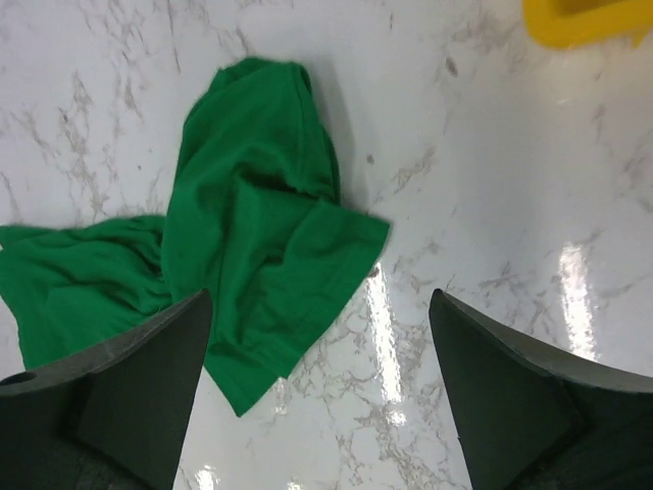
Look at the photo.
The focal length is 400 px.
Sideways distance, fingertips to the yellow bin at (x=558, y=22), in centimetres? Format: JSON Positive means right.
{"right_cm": 10.9}
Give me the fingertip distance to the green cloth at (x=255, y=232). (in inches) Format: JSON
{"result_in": 5.7}
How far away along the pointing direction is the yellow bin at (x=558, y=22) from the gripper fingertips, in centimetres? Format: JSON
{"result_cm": 11.2}
